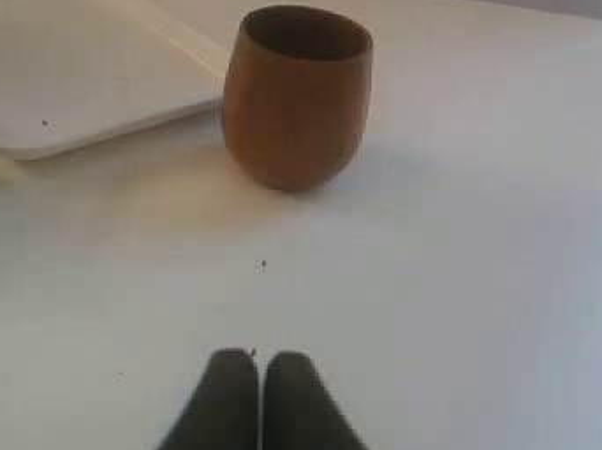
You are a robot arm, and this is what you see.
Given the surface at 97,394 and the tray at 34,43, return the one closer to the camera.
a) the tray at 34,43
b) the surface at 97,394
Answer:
b
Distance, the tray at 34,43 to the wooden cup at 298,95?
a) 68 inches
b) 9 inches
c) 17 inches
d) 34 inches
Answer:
b
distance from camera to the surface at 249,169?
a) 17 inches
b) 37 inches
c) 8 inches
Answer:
a
